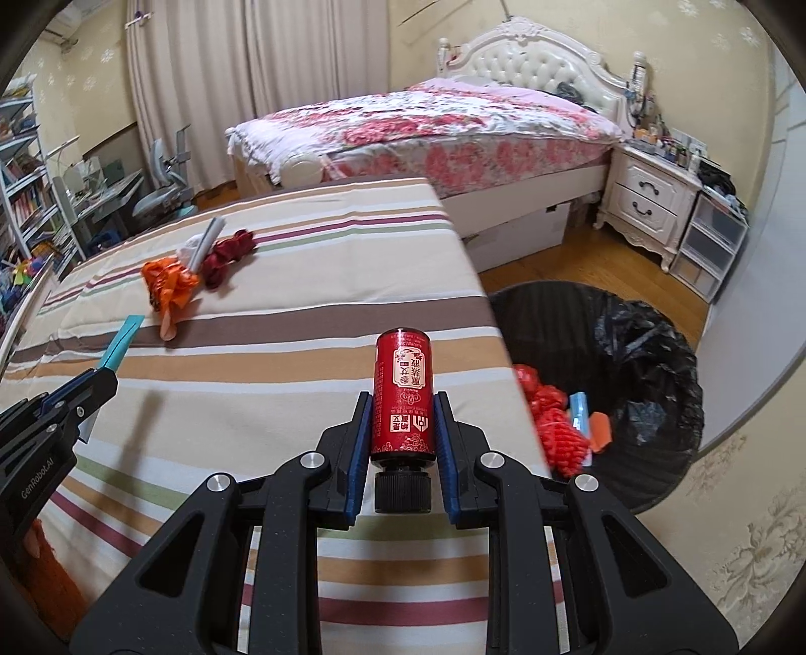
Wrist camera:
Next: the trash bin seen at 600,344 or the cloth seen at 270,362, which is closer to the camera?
the cloth

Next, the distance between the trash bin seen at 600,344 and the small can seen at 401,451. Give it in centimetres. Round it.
roughly 31cm

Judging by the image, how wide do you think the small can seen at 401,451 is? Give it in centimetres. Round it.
roughly 2cm

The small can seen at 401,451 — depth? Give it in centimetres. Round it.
roughly 10cm

